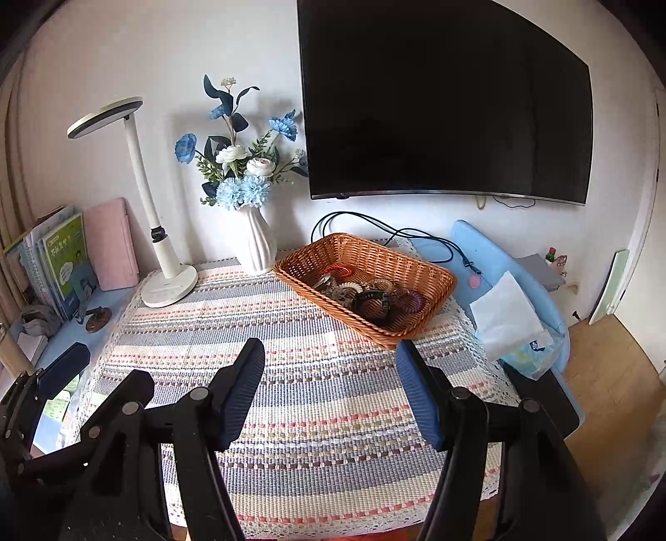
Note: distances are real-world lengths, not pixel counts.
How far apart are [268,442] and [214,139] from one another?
1.778 ft

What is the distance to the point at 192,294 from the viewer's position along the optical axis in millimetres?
518

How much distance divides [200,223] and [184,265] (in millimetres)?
119

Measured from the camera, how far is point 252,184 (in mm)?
437

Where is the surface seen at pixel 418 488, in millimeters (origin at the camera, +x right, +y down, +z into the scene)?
(91, 225, 190)

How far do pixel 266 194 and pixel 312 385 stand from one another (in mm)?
341

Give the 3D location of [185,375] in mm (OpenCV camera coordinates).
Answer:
(-234, 157, 336)

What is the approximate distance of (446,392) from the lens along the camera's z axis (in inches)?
3.00

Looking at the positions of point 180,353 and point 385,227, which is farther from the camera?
point 385,227

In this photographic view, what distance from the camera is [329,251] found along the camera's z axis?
55.1 cm

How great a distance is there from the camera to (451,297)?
1.484 ft

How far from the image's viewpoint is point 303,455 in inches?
9.47

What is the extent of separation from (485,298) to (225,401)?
394 mm

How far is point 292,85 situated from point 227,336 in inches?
20.85

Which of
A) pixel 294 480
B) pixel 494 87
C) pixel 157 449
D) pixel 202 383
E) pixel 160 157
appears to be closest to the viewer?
pixel 157 449

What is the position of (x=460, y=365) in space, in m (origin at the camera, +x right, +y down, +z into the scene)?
(0.187, 0.130, 0.325)

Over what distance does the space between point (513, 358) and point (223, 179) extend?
2.013 ft

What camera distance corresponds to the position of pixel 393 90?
38.1 cm

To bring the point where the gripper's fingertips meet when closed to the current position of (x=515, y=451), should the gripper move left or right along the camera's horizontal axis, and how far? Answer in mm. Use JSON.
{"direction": "right", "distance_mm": 55}

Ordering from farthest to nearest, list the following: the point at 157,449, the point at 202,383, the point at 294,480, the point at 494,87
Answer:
1. the point at 494,87
2. the point at 202,383
3. the point at 294,480
4. the point at 157,449

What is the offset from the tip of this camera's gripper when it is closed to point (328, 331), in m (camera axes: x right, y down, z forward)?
(-0.007, 0.052, 0.281)

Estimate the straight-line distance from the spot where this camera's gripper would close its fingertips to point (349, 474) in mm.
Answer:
200

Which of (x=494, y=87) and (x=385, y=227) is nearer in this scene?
(x=494, y=87)

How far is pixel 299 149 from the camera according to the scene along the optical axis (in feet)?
1.682

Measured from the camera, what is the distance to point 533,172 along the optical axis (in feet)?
1.597

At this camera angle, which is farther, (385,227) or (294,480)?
(385,227)

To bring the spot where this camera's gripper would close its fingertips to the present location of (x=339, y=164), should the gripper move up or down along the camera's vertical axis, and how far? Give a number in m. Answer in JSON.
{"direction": "up", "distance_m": 0.251}
